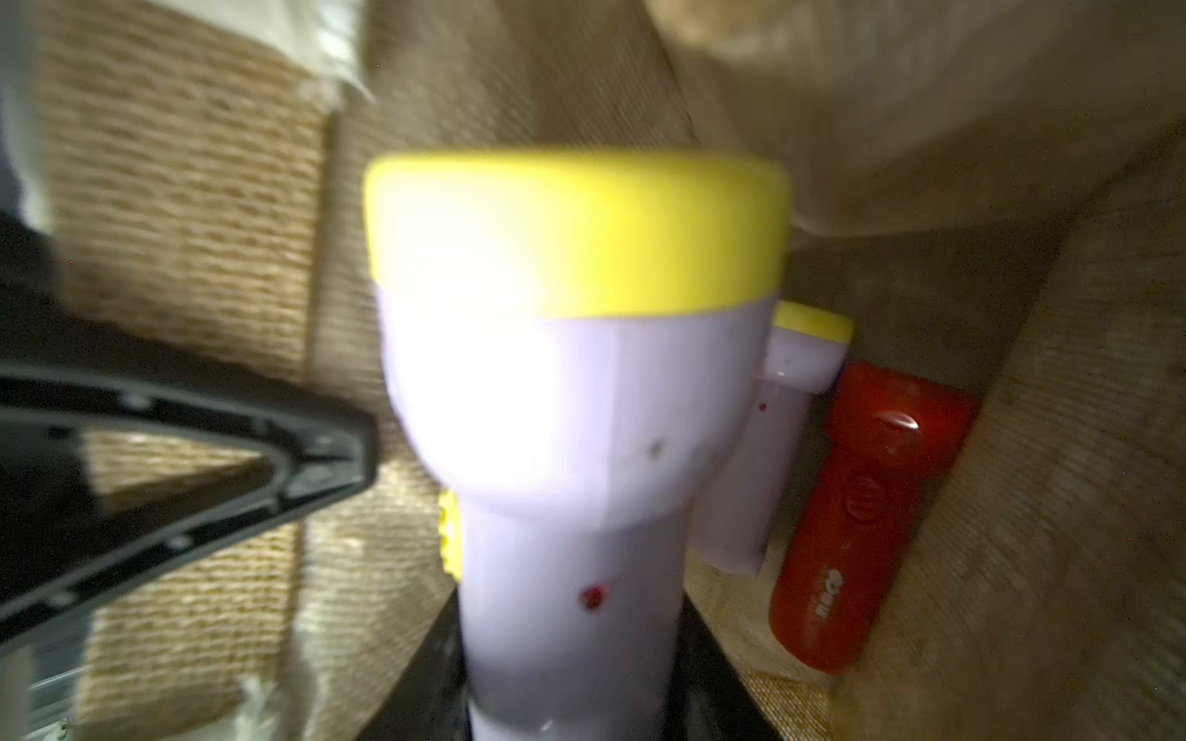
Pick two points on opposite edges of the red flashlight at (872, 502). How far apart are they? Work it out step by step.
Real span ≈ 12.1 cm
Edge pixels: (817, 668), (914, 377)
Span in the image = √((914 - 817)² + (668 - 377)²) = 307 px
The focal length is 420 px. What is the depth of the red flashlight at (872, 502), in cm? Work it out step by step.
Depth = focal length · real span / span in the image = 420 · 12.1 / 307 = 16.6 cm
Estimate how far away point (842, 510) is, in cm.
17.6
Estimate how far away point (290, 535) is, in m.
0.078
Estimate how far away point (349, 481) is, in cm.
7.3
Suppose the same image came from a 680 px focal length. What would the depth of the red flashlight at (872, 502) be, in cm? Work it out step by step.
Depth = focal length · real span / span in the image = 680 · 12.1 / 307 = 26.8 cm
